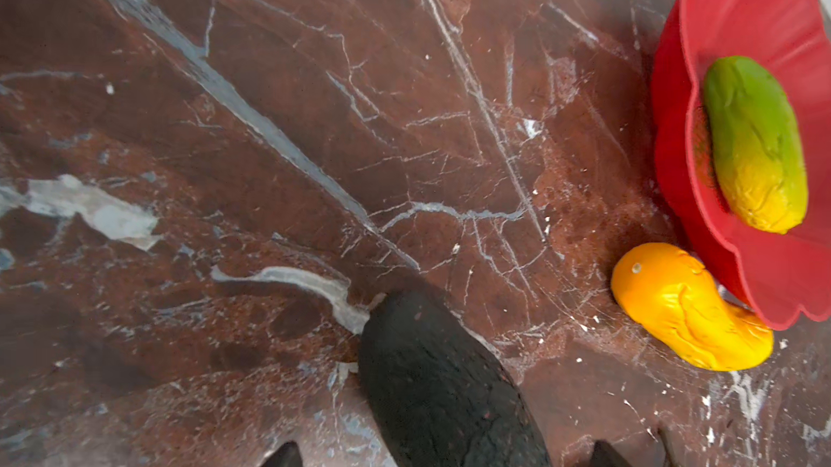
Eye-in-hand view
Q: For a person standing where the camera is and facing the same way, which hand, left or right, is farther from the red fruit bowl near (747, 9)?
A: left
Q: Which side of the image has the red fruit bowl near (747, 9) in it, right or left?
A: right
